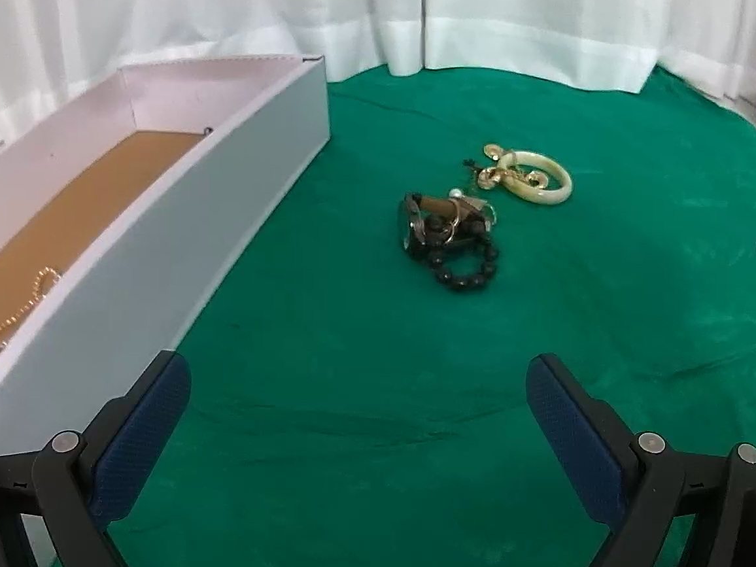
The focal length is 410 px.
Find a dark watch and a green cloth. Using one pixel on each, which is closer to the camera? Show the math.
Dark watch: pixel (437, 228), depth: about 29.2 cm
Green cloth: pixel (357, 484), depth: about 17.7 cm
Compare the depths: 17.7 < 29.2
Closer to the camera: green cloth
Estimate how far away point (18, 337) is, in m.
0.137
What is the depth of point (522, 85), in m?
0.565
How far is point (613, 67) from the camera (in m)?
0.547
